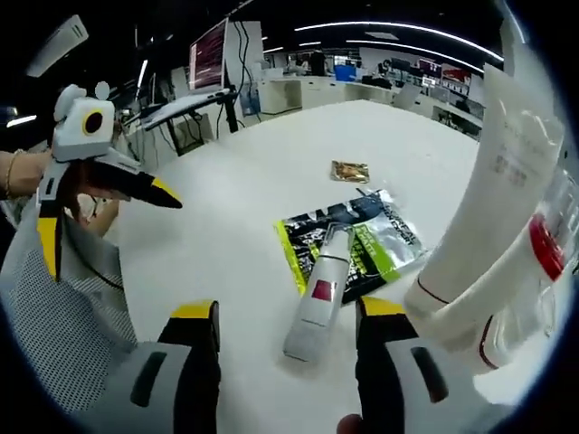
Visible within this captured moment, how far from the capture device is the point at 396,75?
3.38 metres

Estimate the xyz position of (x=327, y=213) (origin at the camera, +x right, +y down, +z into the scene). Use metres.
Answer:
(0.050, -0.005, 0.231)

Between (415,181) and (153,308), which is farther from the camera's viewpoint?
(415,181)

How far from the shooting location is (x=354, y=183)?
11.01 inches

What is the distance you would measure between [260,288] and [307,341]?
76 millimetres

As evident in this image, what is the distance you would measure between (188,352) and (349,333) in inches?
4.99

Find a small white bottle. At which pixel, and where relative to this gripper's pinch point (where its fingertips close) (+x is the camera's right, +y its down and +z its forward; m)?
(318, 294), offset (0.012, 0.000, 0.002)

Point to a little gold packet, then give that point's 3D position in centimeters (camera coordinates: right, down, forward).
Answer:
[350, 171], at (10.7, -7.8, 30.4)

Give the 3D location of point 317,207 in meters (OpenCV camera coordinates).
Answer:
(0.039, -0.013, 0.246)

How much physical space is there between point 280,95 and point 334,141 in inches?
137.87

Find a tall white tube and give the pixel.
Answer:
(493, 217)

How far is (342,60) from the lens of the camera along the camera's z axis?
384.7 cm

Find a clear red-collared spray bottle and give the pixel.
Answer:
[543,271]

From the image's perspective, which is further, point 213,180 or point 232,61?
point 232,61

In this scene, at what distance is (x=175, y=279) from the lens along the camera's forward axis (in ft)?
0.59

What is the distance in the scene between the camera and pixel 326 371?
0.11 m

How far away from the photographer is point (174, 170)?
1.250 ft

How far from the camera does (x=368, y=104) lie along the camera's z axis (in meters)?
0.78

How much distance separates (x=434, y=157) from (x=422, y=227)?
0.28 meters

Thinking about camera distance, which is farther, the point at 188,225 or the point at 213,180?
the point at 213,180

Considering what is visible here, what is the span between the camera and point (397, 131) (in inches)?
18.37
